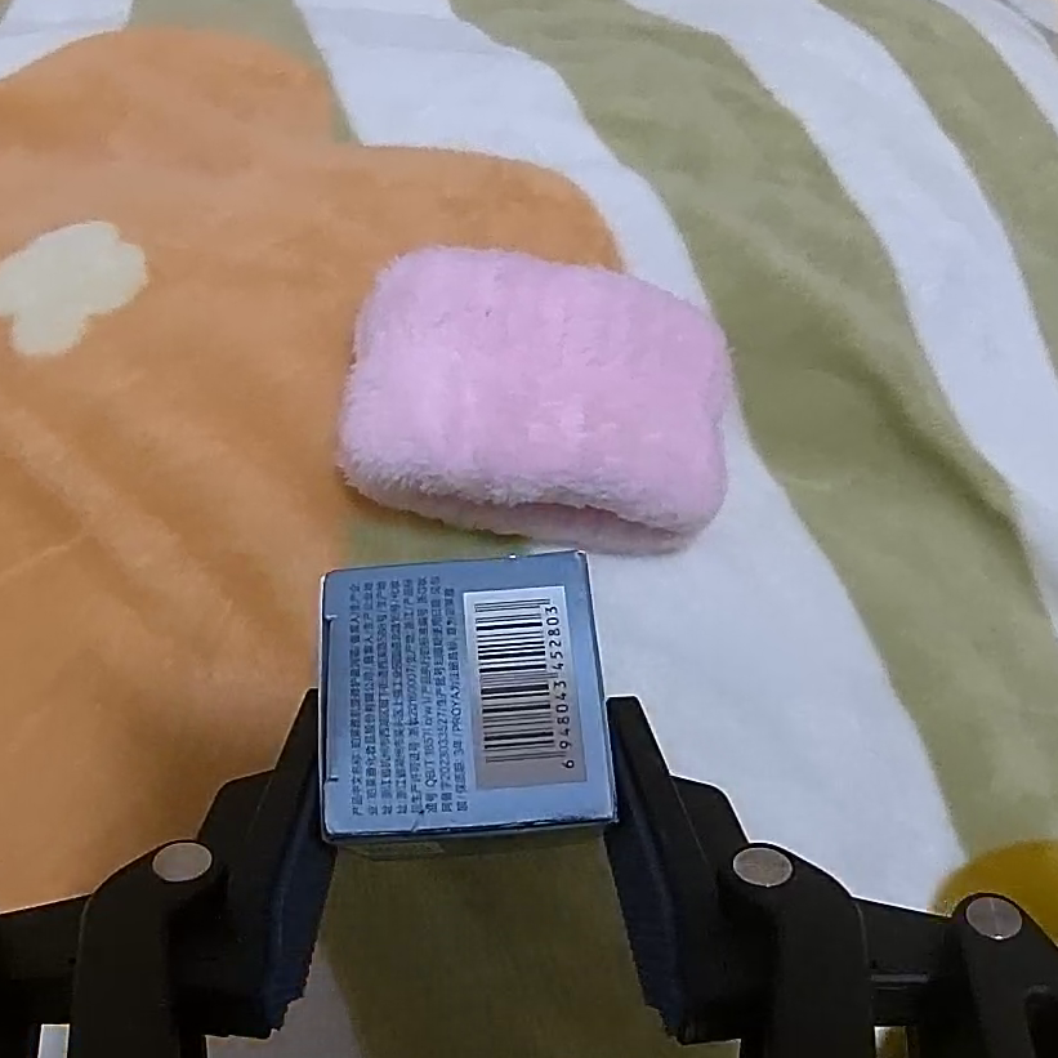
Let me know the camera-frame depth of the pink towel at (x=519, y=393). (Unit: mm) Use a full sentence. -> The pink towel at (x=519, y=393) sits 147 mm from the camera.
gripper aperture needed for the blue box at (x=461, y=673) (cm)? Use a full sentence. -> To fit around the blue box at (x=461, y=673), the fingers should spread 3.6 cm.
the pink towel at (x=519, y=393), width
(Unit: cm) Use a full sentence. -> Measured across, the pink towel at (x=519, y=393) comes to 7.6 cm.
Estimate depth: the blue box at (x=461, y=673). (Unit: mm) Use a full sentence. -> Along the camera's viewing axis, the blue box at (x=461, y=673) is 100 mm out.
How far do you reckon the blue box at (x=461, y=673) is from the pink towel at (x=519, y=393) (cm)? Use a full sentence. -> The segment joining the blue box at (x=461, y=673) and the pink towel at (x=519, y=393) has a length of 6.4 cm.
